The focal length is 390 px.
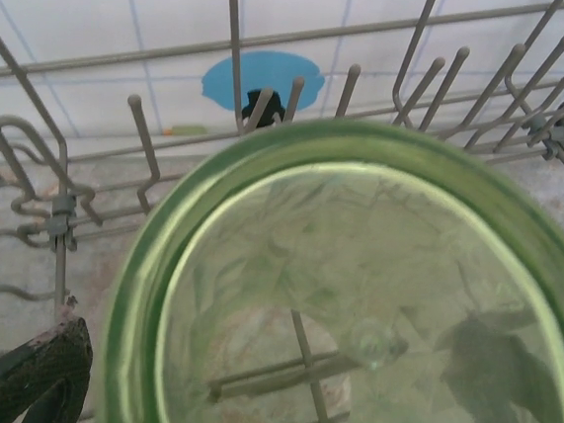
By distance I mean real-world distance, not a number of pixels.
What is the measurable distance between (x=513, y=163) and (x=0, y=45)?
0.35 m

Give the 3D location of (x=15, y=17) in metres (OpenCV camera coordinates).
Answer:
(-0.161, -0.117, 0.225)

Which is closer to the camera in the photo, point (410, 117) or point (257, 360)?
point (257, 360)

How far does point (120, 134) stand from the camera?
1.022 ft

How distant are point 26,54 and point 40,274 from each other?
144 millimetres

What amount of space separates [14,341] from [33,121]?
168 mm

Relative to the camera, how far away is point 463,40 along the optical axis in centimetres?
26.5

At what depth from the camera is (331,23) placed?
249 mm

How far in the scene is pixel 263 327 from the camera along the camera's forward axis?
21.3 cm

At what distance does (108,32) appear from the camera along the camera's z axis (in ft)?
0.79

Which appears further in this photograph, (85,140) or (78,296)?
(85,140)

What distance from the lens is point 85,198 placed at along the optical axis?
22.8 cm

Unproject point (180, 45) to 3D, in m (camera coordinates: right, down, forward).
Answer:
(-0.068, -0.110, 0.253)

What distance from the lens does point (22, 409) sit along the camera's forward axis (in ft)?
0.23

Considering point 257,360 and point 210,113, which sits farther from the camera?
point 210,113

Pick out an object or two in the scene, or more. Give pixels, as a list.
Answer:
- light-green tumbler (352, 292)

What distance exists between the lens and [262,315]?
0.708ft

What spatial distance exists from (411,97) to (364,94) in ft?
0.13
